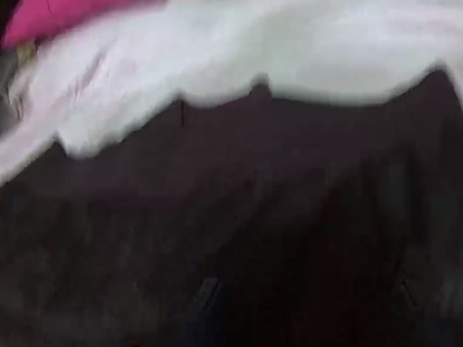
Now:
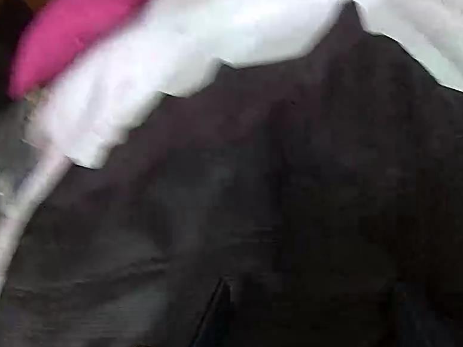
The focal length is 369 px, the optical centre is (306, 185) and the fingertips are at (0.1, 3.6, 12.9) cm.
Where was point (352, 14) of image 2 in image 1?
[442, 79]
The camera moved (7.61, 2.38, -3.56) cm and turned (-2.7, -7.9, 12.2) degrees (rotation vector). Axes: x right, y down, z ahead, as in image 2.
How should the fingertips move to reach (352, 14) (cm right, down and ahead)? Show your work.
Match in image 1: (442, 79)
Lens distortion: significant, but it mostly cancels in the depth
With the camera's turn undone = (442, 79) rotated by (2.7, 7.9, -12.2) degrees = (476, 19)
Parallax in x = 476 − 352 = 124 px
Pixels from centre = 476 − 306 = 170 px
Depth = (focal length × move right − pixels from centre × move ahead) ÷ parallax = (369 × 7.61 − 170 × (-3.56)) ÷ 124 = (2808.09 − (-605.2)) ÷ 124 = 3413.29 ÷ 124 = 27.5 cm
Right of the camera ≈ 3.7 cm
Down from the camera ≈ -13.9 cm
From the fingertips = (right, down, depth) − fingertips = (3.7, -13.9, 27.5) − (0.1, 3.6, 12.9) = (3.6, -17.5, 14.6) cm
Between the fingers? no
